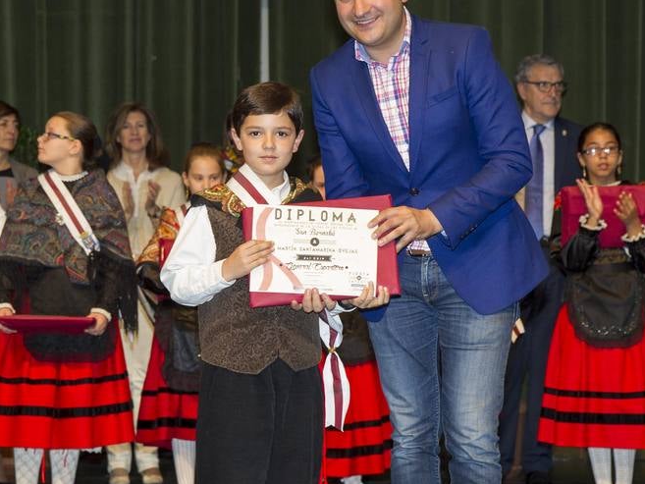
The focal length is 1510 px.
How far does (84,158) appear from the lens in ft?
19.0

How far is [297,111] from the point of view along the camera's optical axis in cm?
390

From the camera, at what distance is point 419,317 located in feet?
12.6

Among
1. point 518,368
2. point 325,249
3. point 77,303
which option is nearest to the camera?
point 325,249

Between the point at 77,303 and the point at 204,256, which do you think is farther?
the point at 77,303

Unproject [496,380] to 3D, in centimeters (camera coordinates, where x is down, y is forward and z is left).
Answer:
(35, 380, -43)

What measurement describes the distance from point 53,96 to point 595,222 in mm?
3539

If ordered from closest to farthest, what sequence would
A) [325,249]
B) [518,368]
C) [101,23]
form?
[325,249], [518,368], [101,23]

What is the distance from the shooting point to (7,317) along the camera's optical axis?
5.48m

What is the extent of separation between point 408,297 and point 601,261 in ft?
7.99

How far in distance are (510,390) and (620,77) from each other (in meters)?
2.27

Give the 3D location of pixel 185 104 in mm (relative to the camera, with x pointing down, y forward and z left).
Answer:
(-753, 8218, 753)

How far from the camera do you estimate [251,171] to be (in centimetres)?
389

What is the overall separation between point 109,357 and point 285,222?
2489 mm

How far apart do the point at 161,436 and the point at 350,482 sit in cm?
80

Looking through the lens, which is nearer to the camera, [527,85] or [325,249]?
[325,249]

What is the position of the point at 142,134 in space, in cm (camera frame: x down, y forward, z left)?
(-50, 701, 84)

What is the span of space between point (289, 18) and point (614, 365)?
3.07 meters

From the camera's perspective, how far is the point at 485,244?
147 inches

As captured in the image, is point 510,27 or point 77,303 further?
point 510,27

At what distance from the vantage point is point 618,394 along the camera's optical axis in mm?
6087

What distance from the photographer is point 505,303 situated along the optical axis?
3712 mm

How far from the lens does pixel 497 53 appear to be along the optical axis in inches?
320
